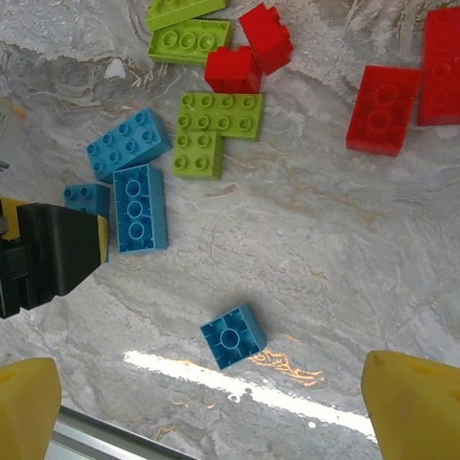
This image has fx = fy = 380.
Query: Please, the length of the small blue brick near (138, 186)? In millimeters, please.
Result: around 64 millimeters
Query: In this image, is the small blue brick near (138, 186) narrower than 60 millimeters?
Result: Yes.
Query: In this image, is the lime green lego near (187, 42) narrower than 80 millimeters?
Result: Yes.
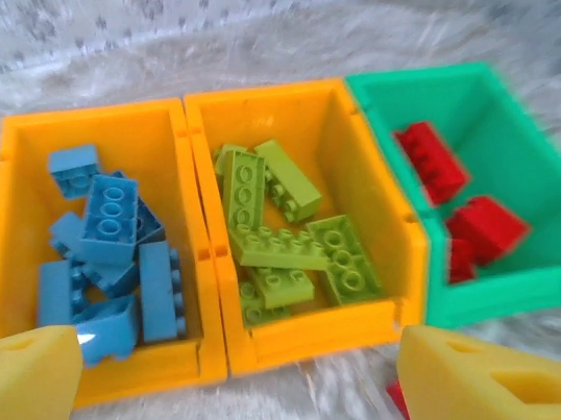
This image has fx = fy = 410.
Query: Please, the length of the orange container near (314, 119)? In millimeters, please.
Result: around 180 millimeters
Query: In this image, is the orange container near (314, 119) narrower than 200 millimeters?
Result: Yes.
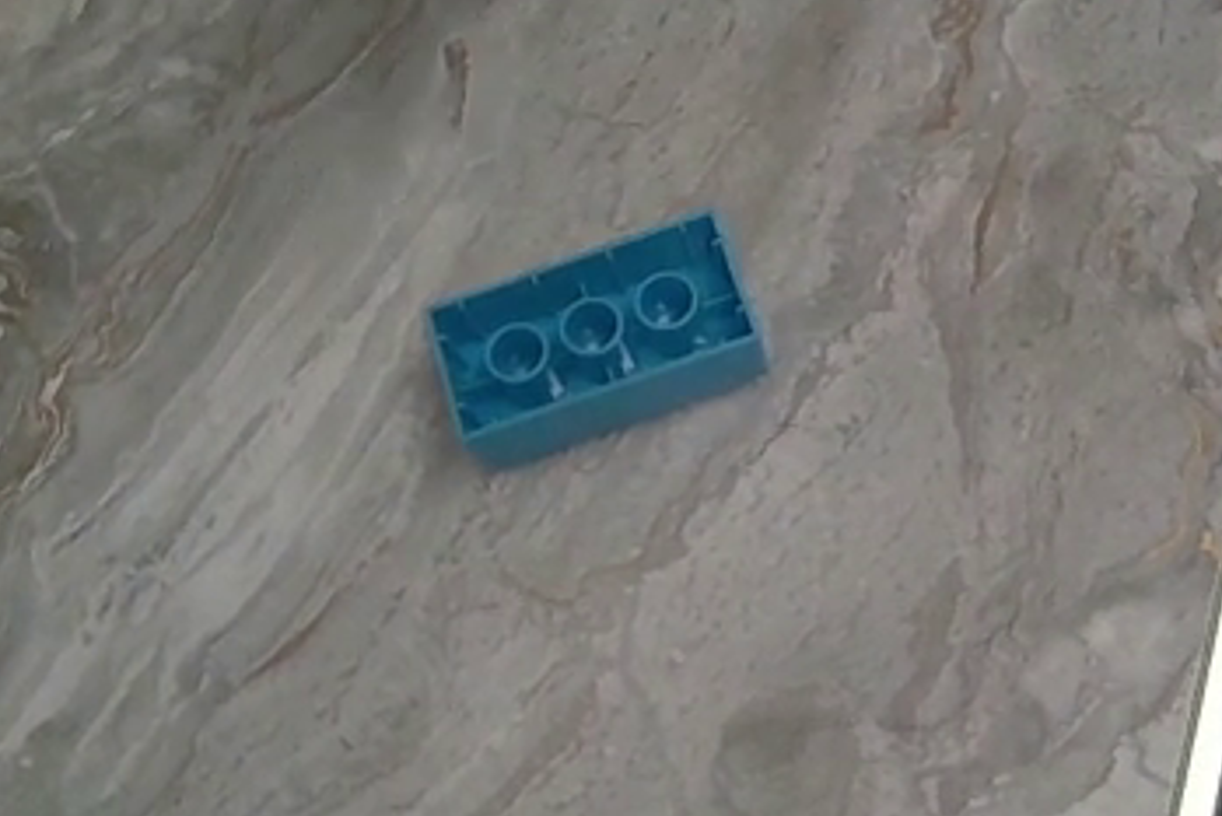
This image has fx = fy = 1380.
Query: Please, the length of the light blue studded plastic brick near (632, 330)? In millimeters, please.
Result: around 65 millimeters
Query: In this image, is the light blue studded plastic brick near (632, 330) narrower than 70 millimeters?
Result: Yes.
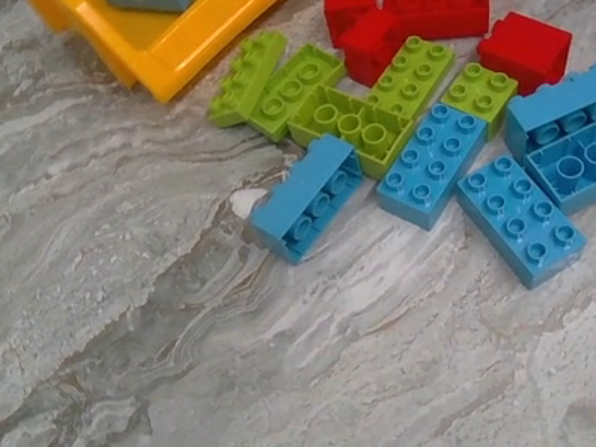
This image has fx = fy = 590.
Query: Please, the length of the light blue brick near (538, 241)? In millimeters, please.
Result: around 64 millimeters
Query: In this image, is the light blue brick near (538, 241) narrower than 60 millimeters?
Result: Yes.
